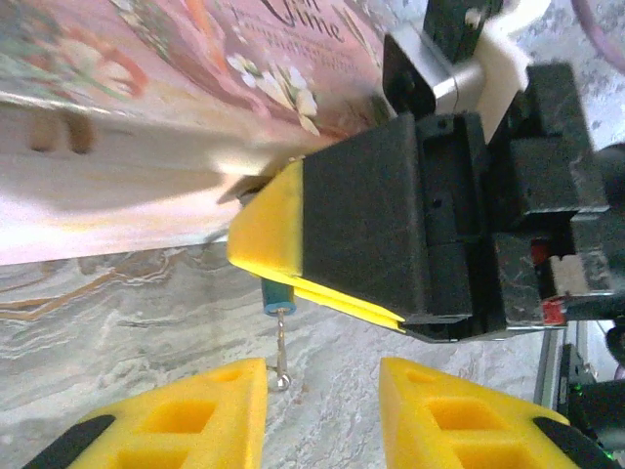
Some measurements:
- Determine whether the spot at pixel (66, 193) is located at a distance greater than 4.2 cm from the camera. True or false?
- true
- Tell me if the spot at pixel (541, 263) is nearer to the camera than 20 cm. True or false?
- true
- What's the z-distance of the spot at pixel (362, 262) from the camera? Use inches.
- It's 3.6 in away.
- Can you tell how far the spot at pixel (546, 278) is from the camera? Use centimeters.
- Maybe 8.7 cm.
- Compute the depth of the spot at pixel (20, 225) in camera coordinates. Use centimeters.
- Maybe 10.4 cm.
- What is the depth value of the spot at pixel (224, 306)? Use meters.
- The camera is 0.177 m from the spot at pixel (224, 306).
